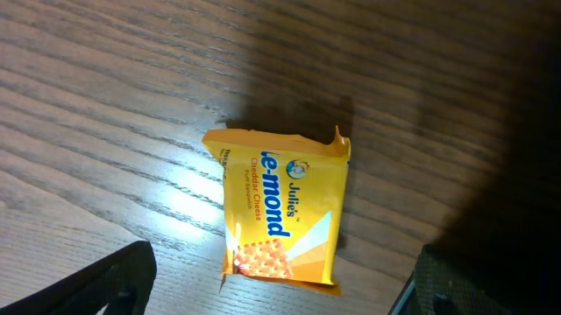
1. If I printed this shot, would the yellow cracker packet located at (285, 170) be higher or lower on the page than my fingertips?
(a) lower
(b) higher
(b)
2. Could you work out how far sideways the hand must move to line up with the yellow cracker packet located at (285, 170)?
right 0.2 centimetres
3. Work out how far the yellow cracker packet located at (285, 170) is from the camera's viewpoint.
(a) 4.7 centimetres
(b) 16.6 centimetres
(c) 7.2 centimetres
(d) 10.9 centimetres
(d)
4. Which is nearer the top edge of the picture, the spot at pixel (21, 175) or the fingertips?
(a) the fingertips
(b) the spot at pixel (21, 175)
(b)
